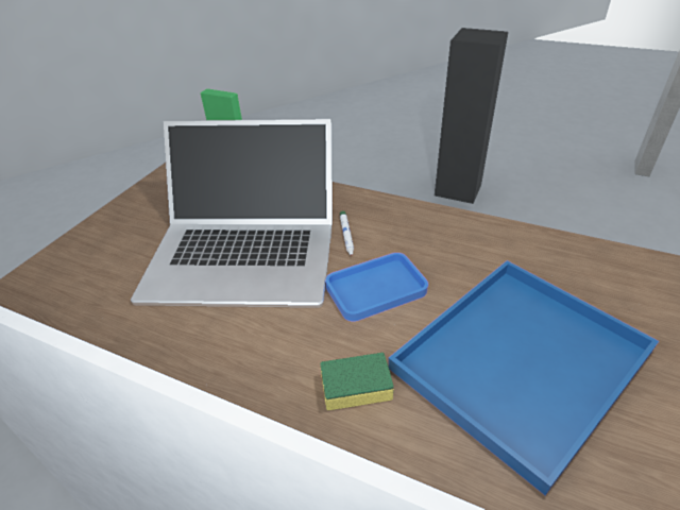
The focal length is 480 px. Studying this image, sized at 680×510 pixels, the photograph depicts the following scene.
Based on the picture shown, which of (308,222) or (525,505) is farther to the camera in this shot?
(308,222)

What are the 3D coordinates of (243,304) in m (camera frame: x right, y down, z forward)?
(-0.169, 0.087, 0.846)

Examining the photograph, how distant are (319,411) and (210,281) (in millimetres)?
339

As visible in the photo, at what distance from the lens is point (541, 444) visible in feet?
2.08

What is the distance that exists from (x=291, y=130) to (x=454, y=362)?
555 millimetres

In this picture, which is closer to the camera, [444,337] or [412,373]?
[412,373]

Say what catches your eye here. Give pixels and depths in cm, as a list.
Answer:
- tray (375,286): 87.4 cm
- sponge (356,380): 68.6 cm
- marker (346,233): 97.9 cm

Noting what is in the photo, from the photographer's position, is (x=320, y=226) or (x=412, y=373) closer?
(x=412, y=373)

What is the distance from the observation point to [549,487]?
0.57 m

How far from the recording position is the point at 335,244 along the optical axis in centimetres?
97.4

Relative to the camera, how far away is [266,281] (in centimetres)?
88.3

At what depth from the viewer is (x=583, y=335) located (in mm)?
771

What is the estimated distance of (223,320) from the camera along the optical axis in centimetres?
83.0

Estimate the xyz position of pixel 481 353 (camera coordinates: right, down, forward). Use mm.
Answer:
(221, 153, 752)

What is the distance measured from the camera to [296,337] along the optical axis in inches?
31.28

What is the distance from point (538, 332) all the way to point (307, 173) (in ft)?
1.74

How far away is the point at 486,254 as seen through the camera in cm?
93.4

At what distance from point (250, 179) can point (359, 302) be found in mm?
363
